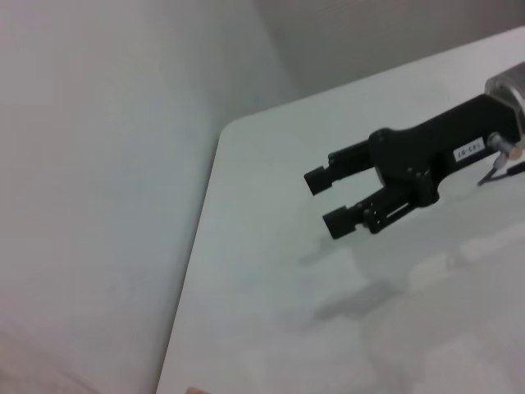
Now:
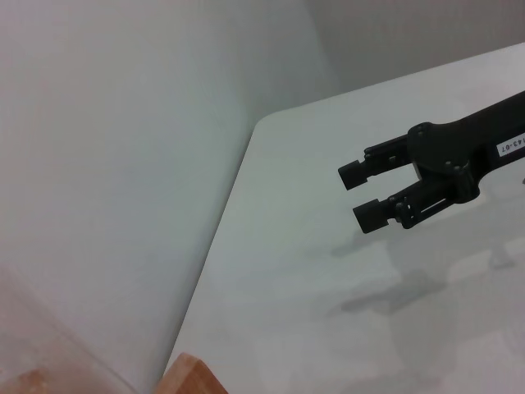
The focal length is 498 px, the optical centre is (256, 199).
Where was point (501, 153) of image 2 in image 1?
[457, 158]
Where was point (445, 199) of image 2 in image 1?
[408, 203]
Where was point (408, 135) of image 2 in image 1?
[370, 140]
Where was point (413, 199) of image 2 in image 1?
[378, 204]
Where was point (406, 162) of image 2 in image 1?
[369, 166]
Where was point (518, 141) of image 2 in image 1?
[473, 146]
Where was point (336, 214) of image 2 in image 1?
[306, 219]
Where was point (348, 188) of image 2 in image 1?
[314, 193]
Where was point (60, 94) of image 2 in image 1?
[25, 120]
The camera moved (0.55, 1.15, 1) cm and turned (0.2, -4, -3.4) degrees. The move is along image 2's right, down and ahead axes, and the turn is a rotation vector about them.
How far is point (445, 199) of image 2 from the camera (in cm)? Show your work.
In image 1: (408, 203)
Lens distortion: small
Without the rotation = (408, 203) rotated by (-0.2, 4, 3.4) degrees = (446, 215)
Shift in y = 215 - 199 = 16 px
Pixels from centre = 215 - 199 = 16 px
Depth = (focal length * move down - pixels from centre * move ahead) / shift = (498 * 1.15 - 16 * 1) / 16 = (572.7 - 16) / 16 = 556.7 / 16 = 34.8 cm
